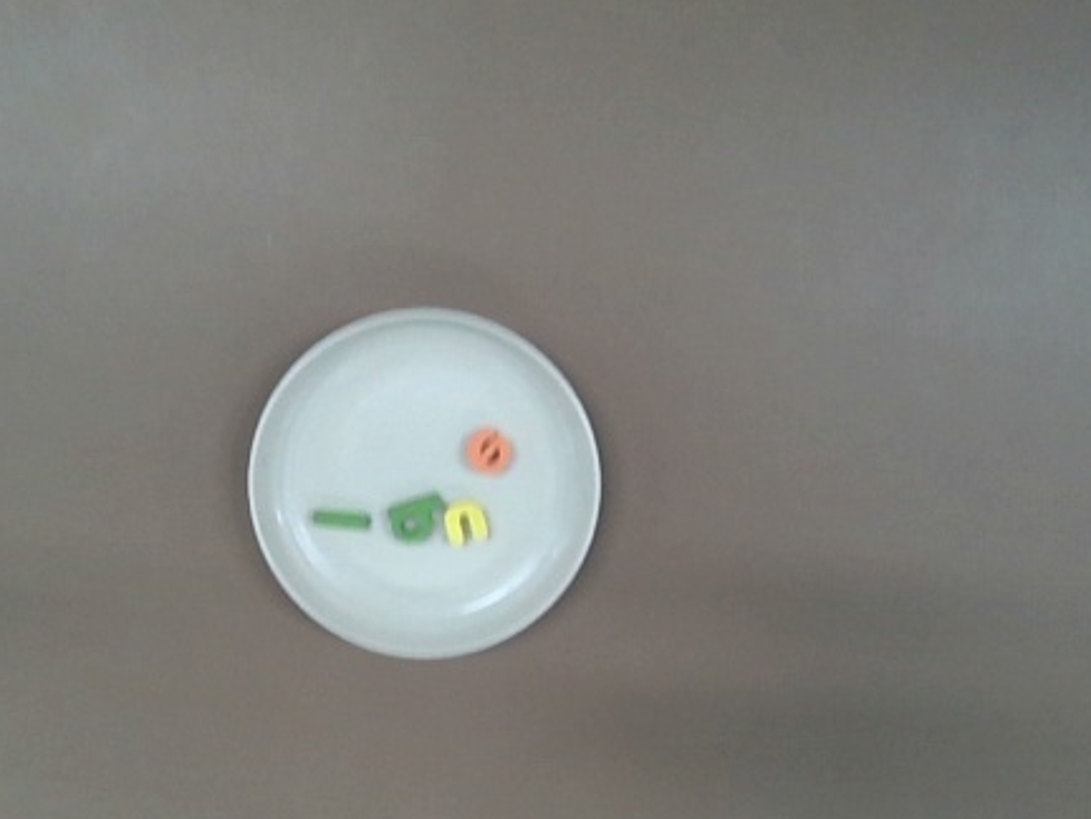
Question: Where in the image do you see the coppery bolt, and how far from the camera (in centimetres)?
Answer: This image doesn't seem to have a coppery bolt in it.

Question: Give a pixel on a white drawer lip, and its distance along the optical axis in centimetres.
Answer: There isn't a white drawer lip in this view.

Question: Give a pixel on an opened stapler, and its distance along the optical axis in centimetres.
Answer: I don't see any opened stapler in this image.

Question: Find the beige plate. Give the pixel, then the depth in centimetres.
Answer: (380,410), 56.3 centimeters

